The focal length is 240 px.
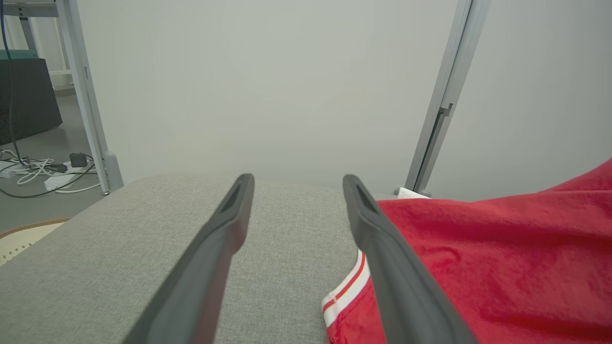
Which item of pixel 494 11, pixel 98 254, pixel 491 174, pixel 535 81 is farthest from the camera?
pixel 491 174

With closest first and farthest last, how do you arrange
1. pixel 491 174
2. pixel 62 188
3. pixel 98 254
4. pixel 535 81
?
1. pixel 98 254
2. pixel 535 81
3. pixel 491 174
4. pixel 62 188

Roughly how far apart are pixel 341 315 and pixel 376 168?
55.2 cm

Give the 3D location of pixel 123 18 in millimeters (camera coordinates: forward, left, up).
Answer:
(590, 472, 392)

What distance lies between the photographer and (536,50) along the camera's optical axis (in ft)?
1.717

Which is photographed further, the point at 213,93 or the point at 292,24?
the point at 213,93

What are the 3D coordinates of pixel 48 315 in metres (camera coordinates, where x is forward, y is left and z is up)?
(0.191, 0.224, -0.129)

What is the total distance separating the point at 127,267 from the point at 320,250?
0.210 meters

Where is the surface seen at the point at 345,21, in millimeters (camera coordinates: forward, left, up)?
(548, -98, 347)

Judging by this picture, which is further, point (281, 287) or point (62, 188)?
point (62, 188)

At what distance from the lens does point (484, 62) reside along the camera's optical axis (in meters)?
0.550

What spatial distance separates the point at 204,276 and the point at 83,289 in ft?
0.843

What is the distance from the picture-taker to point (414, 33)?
0.543m

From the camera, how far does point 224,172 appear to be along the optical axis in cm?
76.0

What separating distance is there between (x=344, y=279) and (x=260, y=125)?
0.530 m

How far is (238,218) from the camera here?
0.271ft

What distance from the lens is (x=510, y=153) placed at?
63.4 centimetres

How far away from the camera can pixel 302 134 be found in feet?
2.238

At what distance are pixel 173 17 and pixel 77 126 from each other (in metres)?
1.642

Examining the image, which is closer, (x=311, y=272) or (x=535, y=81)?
(x=311, y=272)

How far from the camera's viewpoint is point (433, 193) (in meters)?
0.716

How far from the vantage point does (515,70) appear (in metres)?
0.548

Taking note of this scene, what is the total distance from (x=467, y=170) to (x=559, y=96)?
279 mm
